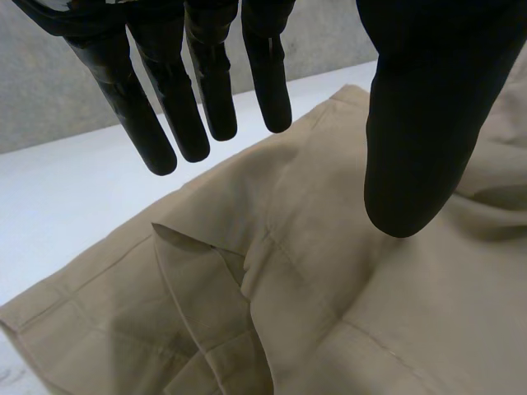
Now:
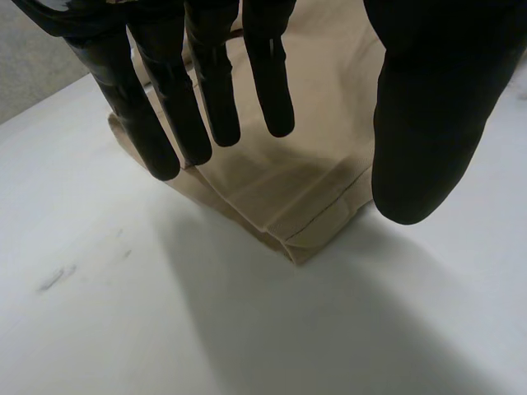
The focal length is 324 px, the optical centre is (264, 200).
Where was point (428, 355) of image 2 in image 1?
out of view
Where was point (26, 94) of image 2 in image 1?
[45, 131]
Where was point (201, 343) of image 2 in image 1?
out of view
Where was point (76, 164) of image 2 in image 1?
[67, 229]
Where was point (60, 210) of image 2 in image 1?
[34, 283]
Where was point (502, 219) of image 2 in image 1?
out of view
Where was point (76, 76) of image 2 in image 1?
[97, 126]
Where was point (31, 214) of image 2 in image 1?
[3, 278]
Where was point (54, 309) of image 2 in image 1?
out of view
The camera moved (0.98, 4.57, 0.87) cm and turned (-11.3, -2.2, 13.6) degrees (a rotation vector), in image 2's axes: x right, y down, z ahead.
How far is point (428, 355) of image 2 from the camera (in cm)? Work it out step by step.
Match in image 1: out of view, so can't triangulate
Depth ≈ 10.9 cm
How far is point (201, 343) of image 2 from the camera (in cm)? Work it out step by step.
Match in image 1: out of view, so can't triangulate
Depth ≈ 13.6 cm
